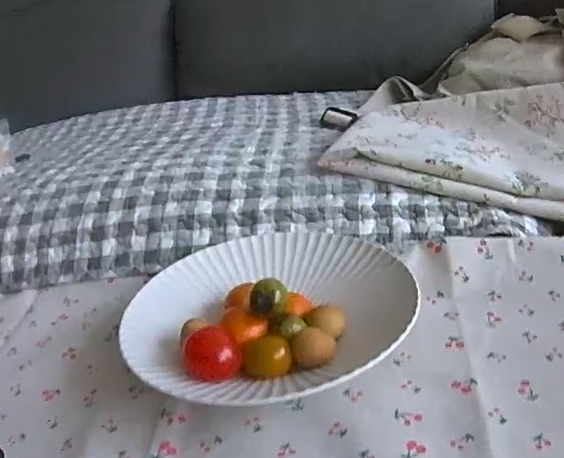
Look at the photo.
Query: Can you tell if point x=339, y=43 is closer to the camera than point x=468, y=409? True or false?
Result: false
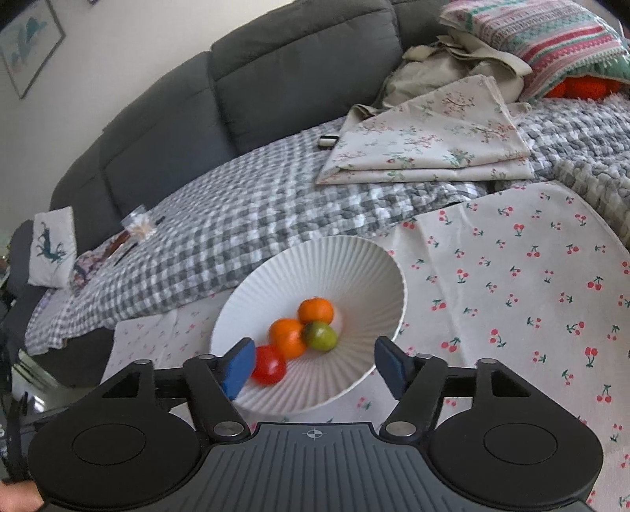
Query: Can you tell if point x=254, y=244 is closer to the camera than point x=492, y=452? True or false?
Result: false
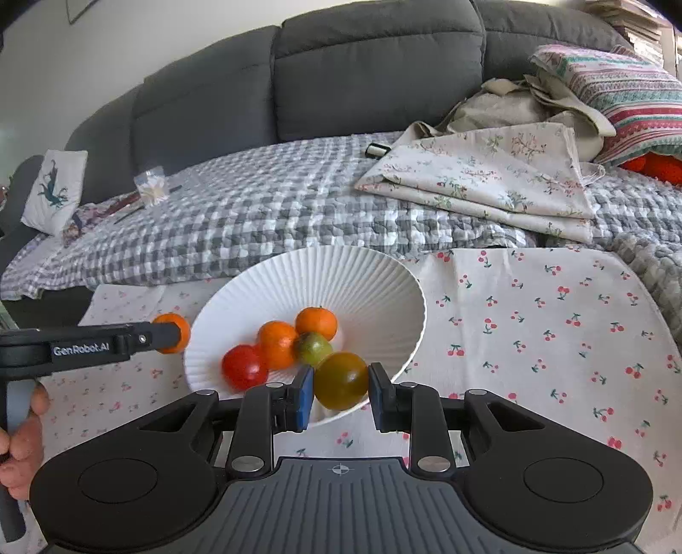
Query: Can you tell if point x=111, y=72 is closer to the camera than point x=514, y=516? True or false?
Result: false
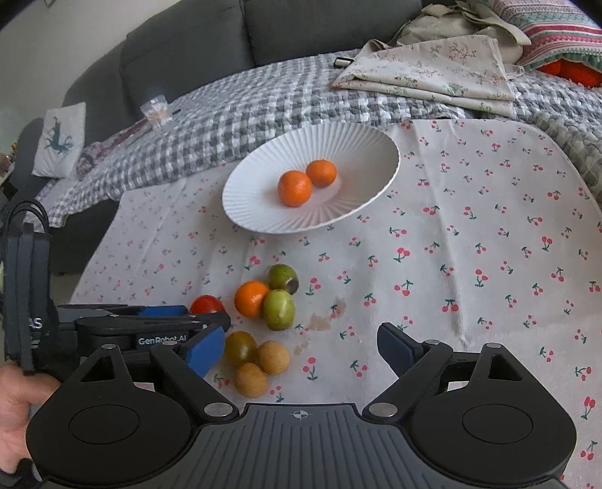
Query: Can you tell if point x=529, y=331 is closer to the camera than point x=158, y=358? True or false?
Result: false
